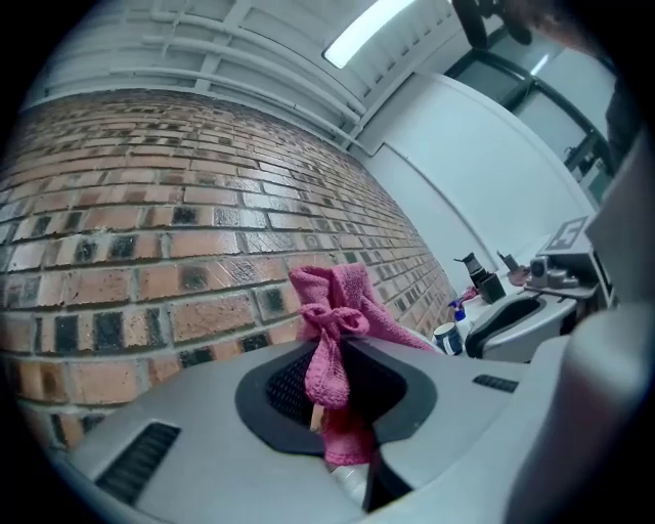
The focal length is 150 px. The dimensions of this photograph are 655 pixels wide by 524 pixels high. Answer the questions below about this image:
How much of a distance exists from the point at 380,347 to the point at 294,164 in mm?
674

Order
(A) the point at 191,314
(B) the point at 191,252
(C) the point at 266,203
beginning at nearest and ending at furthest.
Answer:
(A) the point at 191,314
(B) the point at 191,252
(C) the point at 266,203

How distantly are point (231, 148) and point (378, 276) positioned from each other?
62.3 cm

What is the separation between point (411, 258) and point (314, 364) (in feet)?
2.73

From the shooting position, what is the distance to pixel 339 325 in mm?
101

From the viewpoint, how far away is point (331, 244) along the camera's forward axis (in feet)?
1.35

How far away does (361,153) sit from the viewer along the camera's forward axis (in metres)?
1.64

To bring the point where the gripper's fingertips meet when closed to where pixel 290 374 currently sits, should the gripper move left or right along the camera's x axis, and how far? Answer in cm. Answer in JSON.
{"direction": "left", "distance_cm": 2.8}

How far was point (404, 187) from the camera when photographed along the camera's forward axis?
1353 millimetres

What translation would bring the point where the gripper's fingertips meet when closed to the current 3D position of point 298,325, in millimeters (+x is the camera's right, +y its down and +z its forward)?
(-59, 56, 130)

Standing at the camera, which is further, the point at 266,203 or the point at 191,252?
the point at 266,203

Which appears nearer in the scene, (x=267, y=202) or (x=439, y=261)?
(x=267, y=202)

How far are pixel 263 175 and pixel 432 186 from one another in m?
1.43

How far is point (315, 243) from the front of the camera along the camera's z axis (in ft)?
1.24

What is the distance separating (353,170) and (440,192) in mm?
796

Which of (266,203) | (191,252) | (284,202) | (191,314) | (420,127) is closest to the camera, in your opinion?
(191,314)

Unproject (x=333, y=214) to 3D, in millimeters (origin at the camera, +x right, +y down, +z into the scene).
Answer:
(14, -155, 510)

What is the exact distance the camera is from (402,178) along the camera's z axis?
53.28 inches

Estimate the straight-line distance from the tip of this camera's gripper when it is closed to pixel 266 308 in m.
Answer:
0.16

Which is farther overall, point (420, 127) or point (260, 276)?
point (420, 127)

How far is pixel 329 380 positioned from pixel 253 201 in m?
0.37

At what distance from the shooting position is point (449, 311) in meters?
0.76

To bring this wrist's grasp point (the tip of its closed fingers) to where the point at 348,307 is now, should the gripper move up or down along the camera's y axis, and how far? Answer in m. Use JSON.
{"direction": "up", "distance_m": 0.019}

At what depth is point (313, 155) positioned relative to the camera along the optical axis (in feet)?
2.55

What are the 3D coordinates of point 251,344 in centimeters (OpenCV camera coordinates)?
(-10.7, 11.6, 18.3)

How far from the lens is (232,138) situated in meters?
0.41

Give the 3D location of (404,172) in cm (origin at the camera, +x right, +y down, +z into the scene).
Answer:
(75.8, -87.9, 133.1)
